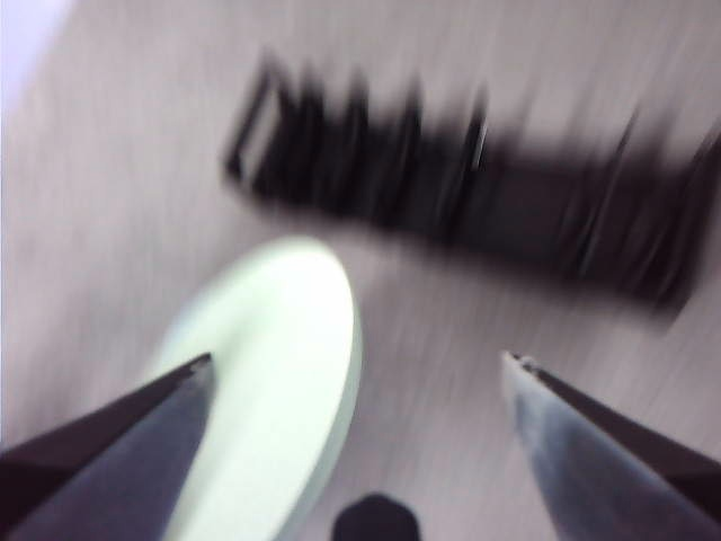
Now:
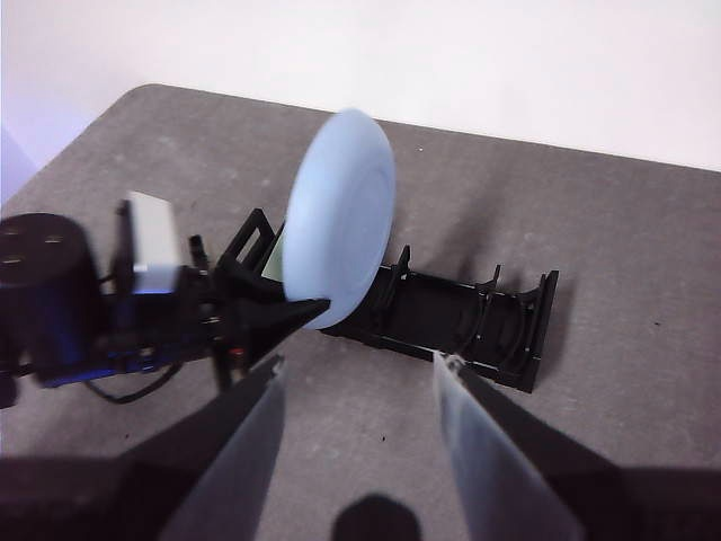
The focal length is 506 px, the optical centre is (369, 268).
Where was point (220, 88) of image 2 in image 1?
out of view
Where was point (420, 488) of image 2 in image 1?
[502, 449]
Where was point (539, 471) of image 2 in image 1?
on the gripper
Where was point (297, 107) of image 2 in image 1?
out of view
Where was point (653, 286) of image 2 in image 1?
out of view
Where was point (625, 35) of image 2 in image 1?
out of view
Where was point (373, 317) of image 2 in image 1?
[433, 218]
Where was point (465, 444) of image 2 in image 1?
on the gripper
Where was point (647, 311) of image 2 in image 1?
out of view
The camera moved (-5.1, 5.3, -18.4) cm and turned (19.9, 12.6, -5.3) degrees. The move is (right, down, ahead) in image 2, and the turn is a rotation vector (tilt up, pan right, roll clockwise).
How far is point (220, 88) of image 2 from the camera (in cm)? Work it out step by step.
Same point in image 1: out of view, so can't triangulate
Depth by eye ≈ 100.5 cm
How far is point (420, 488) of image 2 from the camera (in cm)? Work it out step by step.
Same point in image 1: (502, 449)
Lens distortion: small
Without the rotation = (502, 449) rotated by (-19.9, -12.6, 5.3) degrees = (374, 685)
Parallax in y = 685 - 488 = 197 px
Pixels from centre = 685 - 268 = 417 px
Depth = (focal length × move down - pixels from centre × move ahead) / parallax = (506 × 5.3 - 417 × (-18.4)) / 197 = (2681.8 - (-7672.8)) / 197 = 10354.6 / 197 = 52.6 cm
